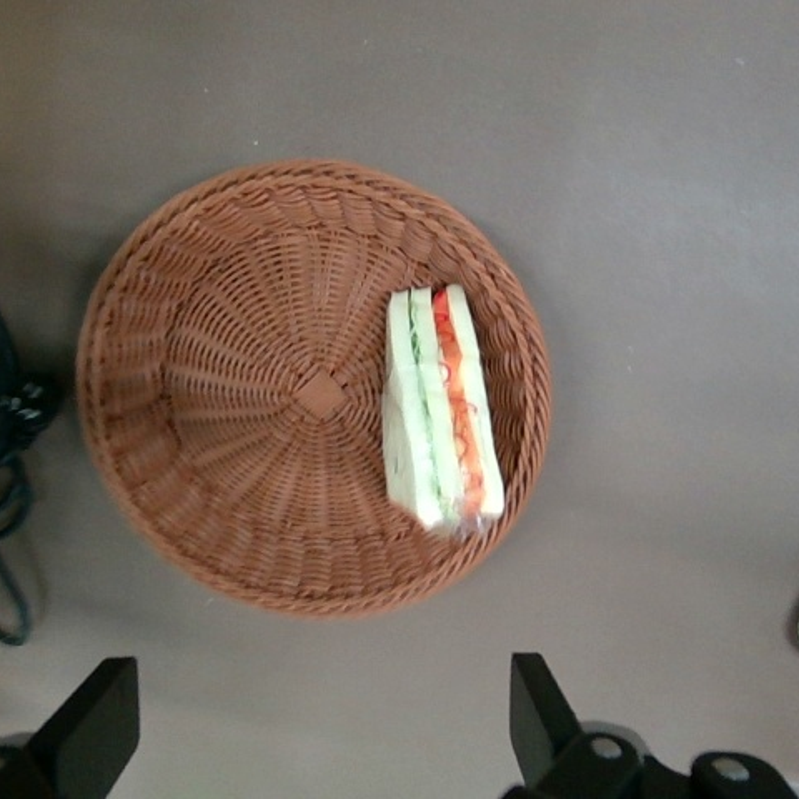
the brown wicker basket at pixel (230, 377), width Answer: Roughly 11.3in
